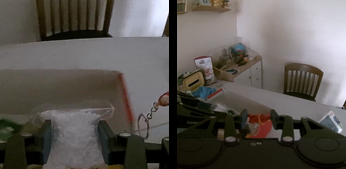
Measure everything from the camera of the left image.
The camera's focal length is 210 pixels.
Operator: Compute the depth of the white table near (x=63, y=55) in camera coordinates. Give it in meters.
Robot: It's roughly 0.508 meters from the lens.
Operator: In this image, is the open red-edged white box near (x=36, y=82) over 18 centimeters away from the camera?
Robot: Yes
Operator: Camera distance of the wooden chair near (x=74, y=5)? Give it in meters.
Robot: Depth: 1.090 meters.
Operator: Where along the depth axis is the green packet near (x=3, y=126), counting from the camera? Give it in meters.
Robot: About 0.320 meters.
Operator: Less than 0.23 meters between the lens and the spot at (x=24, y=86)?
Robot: No
